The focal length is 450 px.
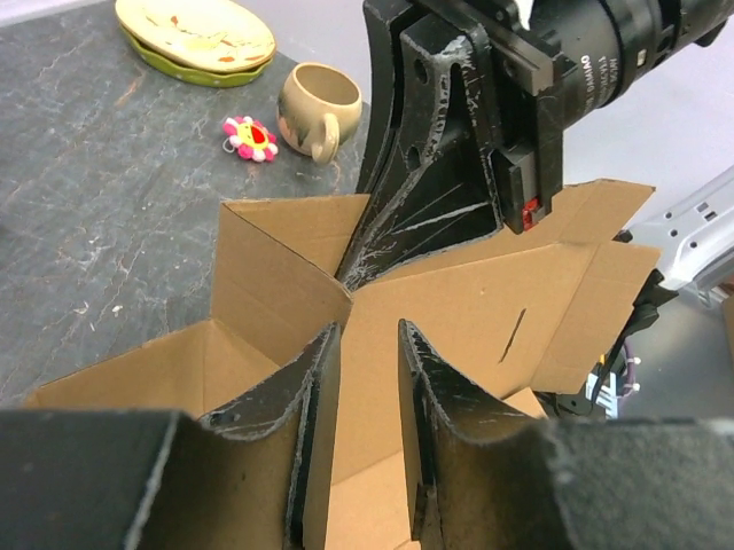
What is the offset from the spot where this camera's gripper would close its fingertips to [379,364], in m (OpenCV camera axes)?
(0.005, 0.038, 0.139)

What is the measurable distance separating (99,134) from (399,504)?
470 millimetres

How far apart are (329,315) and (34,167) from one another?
421mm

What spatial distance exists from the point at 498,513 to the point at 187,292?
39.8 cm

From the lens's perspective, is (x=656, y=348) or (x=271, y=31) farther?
(x=271, y=31)

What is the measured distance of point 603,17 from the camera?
0.490 feet

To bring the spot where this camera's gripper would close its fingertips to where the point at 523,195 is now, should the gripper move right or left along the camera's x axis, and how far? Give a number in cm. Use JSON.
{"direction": "right", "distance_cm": 6.1}

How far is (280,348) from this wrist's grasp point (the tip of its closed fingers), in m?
0.043

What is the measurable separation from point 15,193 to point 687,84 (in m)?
0.773

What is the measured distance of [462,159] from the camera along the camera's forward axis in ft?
0.601

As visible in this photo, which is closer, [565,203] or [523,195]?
[523,195]

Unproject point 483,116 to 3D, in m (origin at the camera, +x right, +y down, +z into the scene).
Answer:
(0.037, -0.054, 0.150)

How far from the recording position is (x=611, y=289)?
15.26 inches

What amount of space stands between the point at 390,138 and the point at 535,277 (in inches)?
8.05

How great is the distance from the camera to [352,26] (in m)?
0.674

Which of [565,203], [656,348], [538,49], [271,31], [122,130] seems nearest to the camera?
[538,49]

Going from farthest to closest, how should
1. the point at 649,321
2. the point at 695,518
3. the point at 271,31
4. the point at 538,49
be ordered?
the point at 271,31 → the point at 649,321 → the point at 538,49 → the point at 695,518

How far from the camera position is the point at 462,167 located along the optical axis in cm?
18.8

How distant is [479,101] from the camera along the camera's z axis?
14.5 centimetres

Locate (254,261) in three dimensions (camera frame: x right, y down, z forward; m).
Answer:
(-0.043, -0.005, 0.161)

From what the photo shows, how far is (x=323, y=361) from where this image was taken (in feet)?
0.358

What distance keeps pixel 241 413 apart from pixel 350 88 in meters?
0.541

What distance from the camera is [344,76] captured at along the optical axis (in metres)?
0.555

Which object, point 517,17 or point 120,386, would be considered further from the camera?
point 120,386

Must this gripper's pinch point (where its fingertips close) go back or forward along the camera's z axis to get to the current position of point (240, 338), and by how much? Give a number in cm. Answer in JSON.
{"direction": "forward", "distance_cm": 3.4}

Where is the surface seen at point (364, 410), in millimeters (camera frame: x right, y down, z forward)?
(-7, 92, 306)

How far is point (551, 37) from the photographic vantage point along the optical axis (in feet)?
0.472
